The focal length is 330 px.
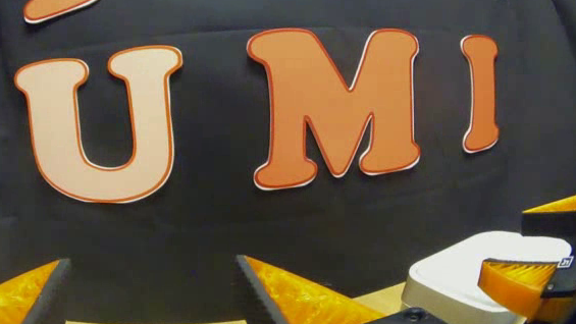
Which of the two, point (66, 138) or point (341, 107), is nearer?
point (66, 138)

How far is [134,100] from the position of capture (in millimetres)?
494

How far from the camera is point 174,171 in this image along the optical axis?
535 mm

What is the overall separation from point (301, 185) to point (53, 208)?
0.46 meters

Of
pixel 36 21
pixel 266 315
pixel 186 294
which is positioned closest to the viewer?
pixel 266 315

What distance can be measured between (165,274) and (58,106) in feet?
1.36

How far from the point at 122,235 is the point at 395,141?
563 mm

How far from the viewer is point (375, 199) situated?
66.6 centimetres

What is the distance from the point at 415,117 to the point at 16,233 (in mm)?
848

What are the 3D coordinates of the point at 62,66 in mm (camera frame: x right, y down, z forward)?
(-382, -189, 444)

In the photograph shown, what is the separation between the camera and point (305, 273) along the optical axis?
0.65 meters

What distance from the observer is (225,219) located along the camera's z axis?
578 millimetres

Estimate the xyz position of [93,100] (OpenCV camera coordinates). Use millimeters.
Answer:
(-327, -118, 473)

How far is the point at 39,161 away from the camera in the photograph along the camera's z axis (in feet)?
1.50

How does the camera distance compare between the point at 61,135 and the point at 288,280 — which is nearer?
the point at 288,280

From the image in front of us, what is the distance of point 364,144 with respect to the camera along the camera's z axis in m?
0.63

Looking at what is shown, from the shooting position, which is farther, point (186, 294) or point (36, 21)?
point (186, 294)

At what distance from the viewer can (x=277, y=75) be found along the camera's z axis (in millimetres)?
558

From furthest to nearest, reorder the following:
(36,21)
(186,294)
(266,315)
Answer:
(186,294), (36,21), (266,315)

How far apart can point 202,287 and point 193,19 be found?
574 millimetres

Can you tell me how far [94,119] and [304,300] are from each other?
51.3cm

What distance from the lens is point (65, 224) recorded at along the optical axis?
0.49 m

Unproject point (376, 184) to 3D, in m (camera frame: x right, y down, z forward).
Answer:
(0.187, 0.055, 0.661)
